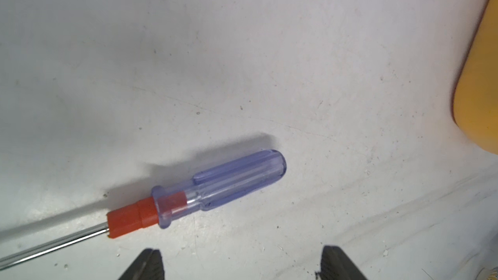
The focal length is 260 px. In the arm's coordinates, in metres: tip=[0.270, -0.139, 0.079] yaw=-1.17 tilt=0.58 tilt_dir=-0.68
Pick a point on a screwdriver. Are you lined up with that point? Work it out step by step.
Screwdriver: pixel (126, 218)
Spot straight below the gripper: (180, 189)
Offset right in the picture ≈ -0.028 m
Offset up in the picture ≈ -0.007 m
Picture right, in the arm's axes = (cos(yaw), sin(yaw)) = (cos(-1.17), sin(-1.17)) = (0.390, -0.921)
Picture up, in the arm's axes = (-sin(yaw), cos(yaw)) = (0.921, 0.390)
Move = offset right * picture right + offset up * picture up = -0.028 * (0.390, -0.921) + (-0.007) * (0.921, 0.390) = (-0.017, 0.023) m
Target = tip + move = (0.270, -0.139) + (-0.017, 0.023) = (0.253, -0.116) m
Length of the move = sqrt((-0.017)^2 + 0.023^2) = 0.029 m
Lined up (within 0.02 m)? 0.029 >= 0.02, so no
